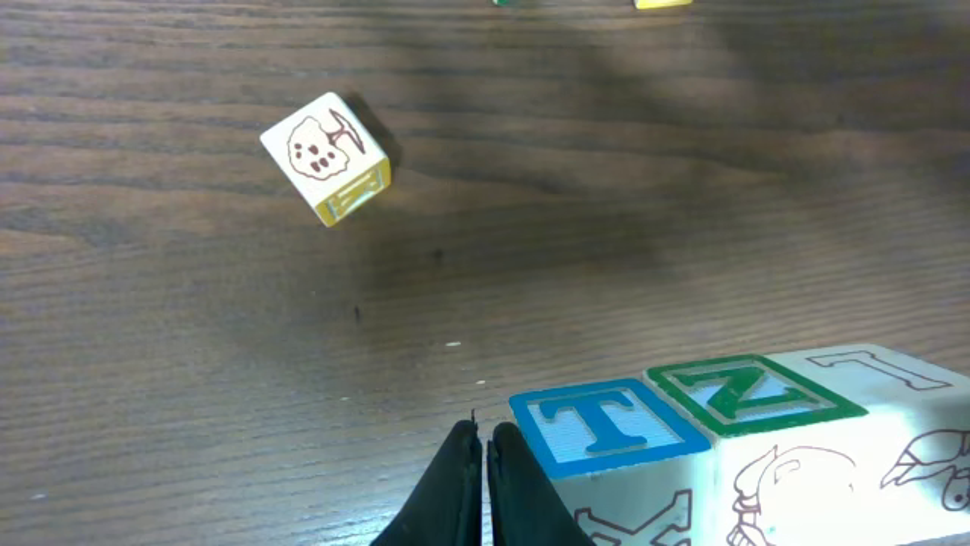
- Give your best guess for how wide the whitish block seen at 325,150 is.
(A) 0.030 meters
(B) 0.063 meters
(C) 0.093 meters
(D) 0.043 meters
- A
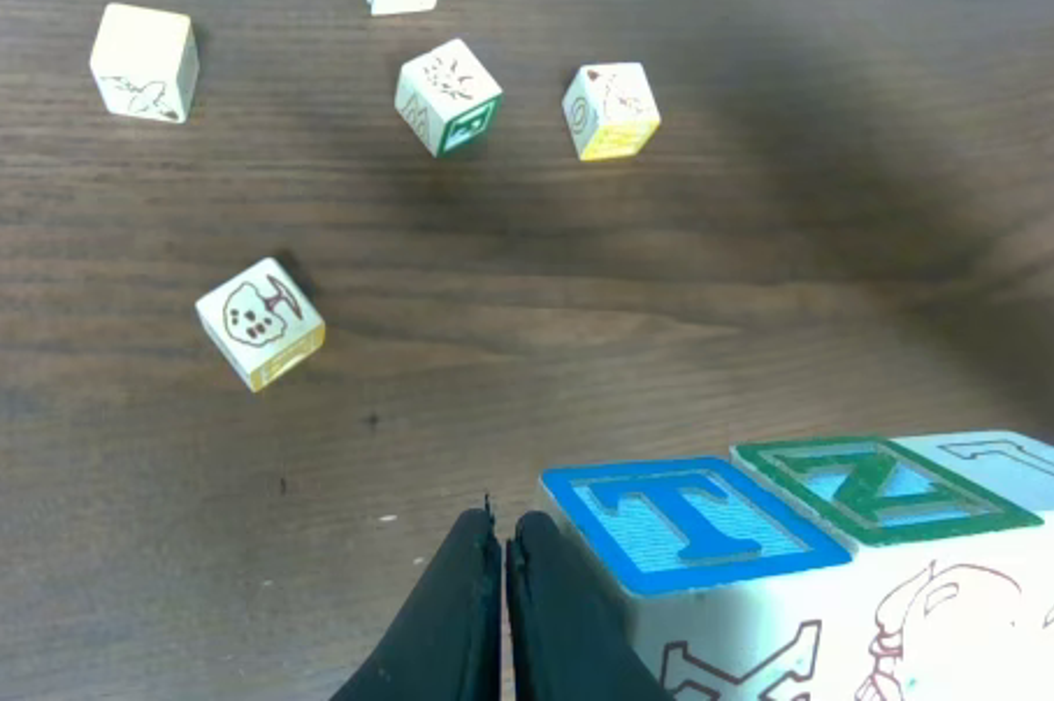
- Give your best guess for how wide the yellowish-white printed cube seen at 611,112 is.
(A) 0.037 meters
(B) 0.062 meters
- A
